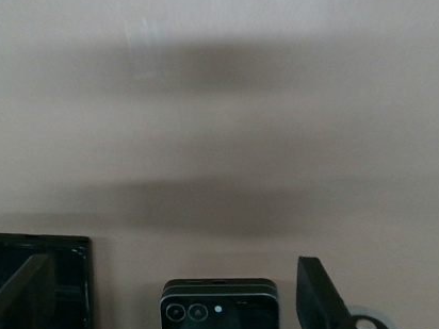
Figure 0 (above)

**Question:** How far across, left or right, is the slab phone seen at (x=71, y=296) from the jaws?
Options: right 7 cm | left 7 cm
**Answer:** left 7 cm

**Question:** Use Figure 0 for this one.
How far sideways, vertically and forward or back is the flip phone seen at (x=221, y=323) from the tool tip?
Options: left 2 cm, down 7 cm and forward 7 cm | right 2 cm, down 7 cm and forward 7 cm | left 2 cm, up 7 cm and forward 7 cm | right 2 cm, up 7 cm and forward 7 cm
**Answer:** right 2 cm, down 7 cm and forward 7 cm

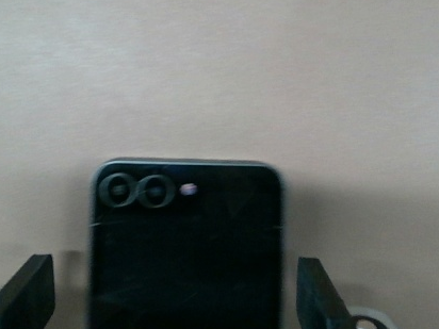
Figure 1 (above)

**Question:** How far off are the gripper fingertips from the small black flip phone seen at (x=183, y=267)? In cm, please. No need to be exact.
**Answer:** 2 cm

